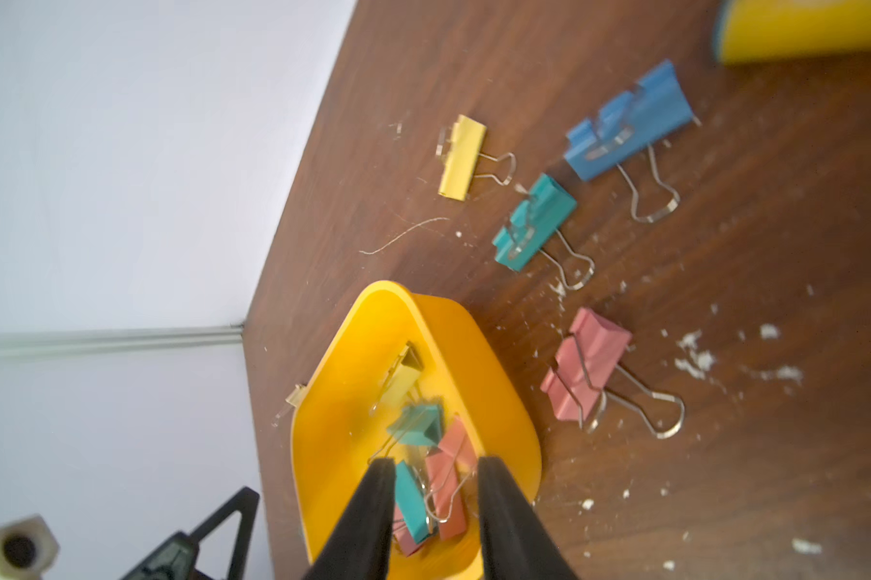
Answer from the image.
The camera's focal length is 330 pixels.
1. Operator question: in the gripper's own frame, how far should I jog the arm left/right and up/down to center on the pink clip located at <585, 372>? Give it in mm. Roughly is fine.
right by 86 millimeters, down by 23 millimeters
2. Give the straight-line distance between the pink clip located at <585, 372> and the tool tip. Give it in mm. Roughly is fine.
115 millimeters
